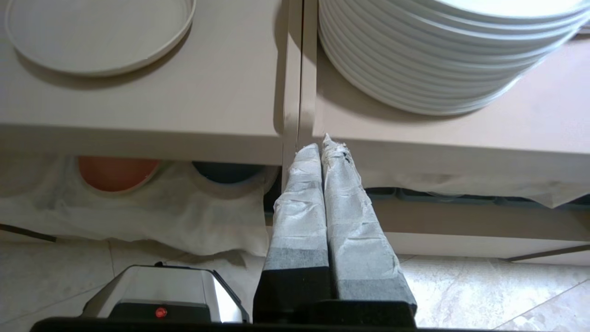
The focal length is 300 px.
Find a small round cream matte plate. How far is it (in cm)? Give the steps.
Pixel: (85, 37)
Edge pixels: (8, 38), (181, 38)
Size in the image = 181 − 8 = 173 px
Actual size ≈ 17.8 cm
Depth = focal length × actual size / size in the image = 300 × 17.8 / 173 = 30.9 cm
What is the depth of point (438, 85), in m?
0.255
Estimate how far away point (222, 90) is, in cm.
31.1
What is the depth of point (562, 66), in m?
0.344
